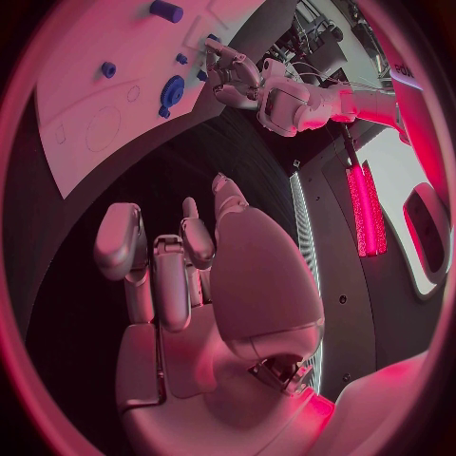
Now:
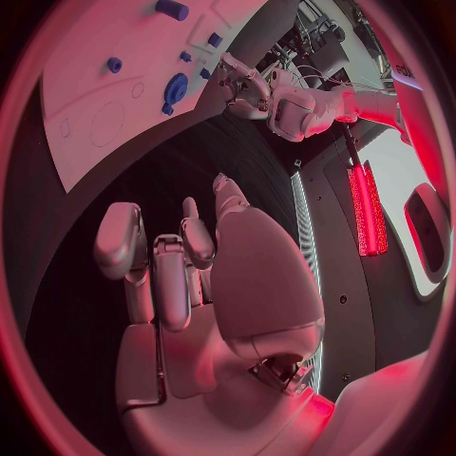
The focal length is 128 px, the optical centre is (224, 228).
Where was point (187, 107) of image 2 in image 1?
[184, 110]
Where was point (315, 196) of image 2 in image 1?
[314, 196]
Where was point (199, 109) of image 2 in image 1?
[197, 111]
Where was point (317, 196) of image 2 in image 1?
[316, 196]
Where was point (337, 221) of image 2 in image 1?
[336, 221]
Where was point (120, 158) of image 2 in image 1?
[117, 162]
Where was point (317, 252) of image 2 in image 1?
[316, 252]
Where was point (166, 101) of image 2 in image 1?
[163, 104]
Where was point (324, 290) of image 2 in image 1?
[324, 290]
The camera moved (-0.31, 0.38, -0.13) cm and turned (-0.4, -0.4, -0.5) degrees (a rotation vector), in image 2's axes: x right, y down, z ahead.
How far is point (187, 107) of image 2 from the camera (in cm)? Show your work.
Same point in image 1: (184, 110)
Lens distortion: too large to triangulate
Depth by eye ≈ 31.2 cm
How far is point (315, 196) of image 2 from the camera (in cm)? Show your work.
Same point in image 1: (314, 196)
Lens distortion: too large to triangulate
Depth by eye ≈ 175.7 cm
